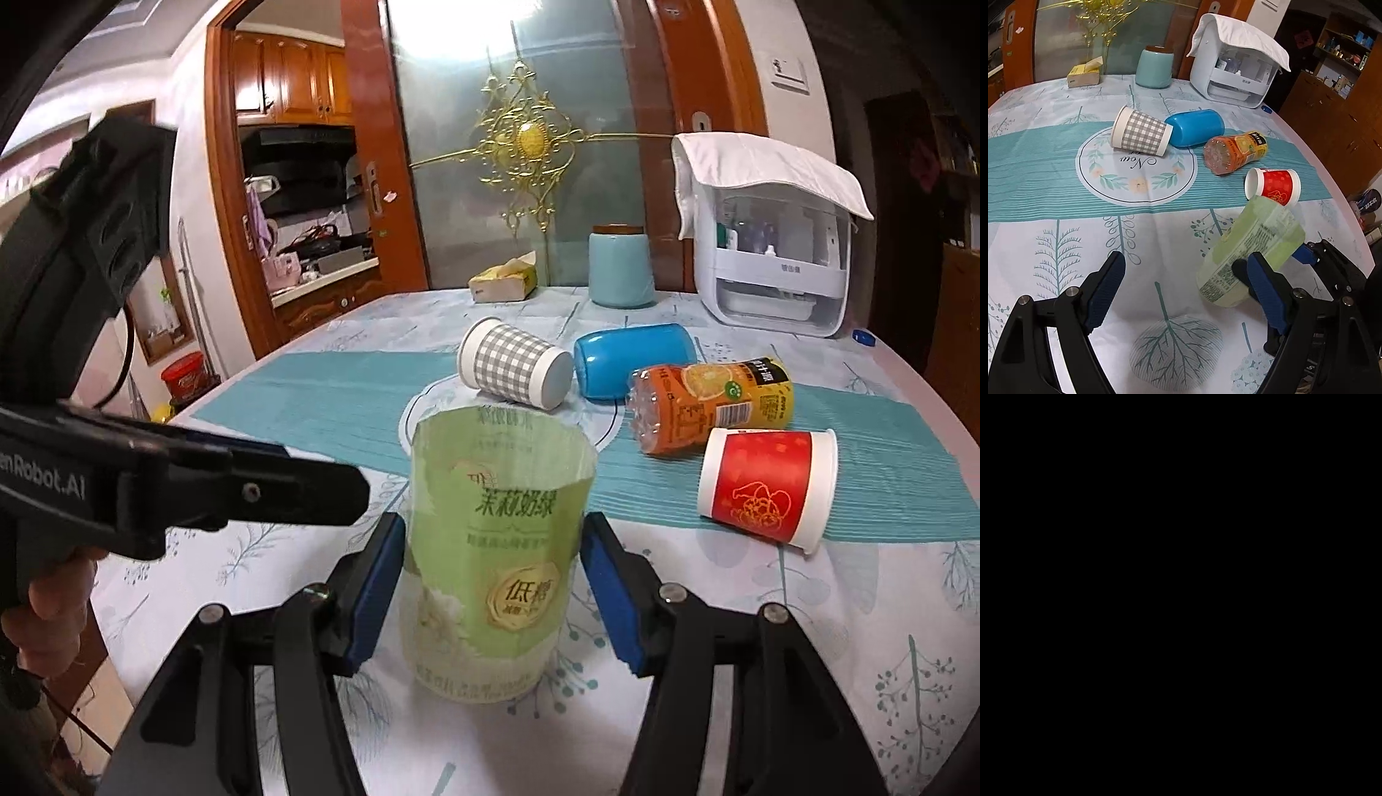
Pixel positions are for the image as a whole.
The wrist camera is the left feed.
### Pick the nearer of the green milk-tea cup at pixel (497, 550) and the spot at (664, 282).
green milk-tea cup at pixel (497, 550)

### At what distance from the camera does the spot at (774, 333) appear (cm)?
42.9

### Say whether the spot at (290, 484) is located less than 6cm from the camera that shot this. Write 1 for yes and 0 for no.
0

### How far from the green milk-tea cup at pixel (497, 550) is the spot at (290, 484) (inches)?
2.1

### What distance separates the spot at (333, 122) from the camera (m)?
1.434

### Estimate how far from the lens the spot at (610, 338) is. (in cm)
30.9

